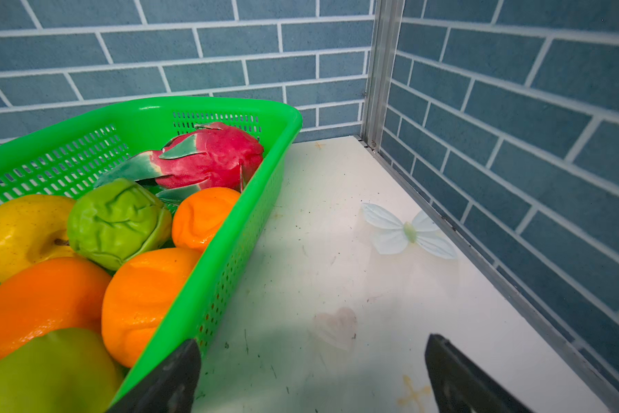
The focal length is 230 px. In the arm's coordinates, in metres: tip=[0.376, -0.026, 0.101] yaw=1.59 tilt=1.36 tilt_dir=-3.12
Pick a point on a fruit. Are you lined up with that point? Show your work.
Fruit: pixel (216, 157)
Going straight down, the gripper lands: below the picture
Gap right in the picture ~ -0.093 m
Gap up in the picture ~ 0.182 m
Picture right, in the arm's axes = (cos(yaw), sin(yaw)) = (cos(1.59), sin(1.59)) = (-0.019, 1.000)
Picture up, in the arm's axes = (-sin(yaw), cos(yaw)) = (-1.000, -0.019)
Move = gap right * picture right + gap up * picture up = -0.093 * (-0.019, 1.000) + 0.182 * (-1.000, -0.019) = (-0.180, -0.096) m
Target = tip + move = (0.376, -0.026) + (-0.180, -0.096) = (0.196, -0.122) m
Length of the move = sqrt((-0.180)**2 + (-0.096)**2) = 0.204 m
Lined up (within 0.02 m)? 0.204 >= 0.02, so no
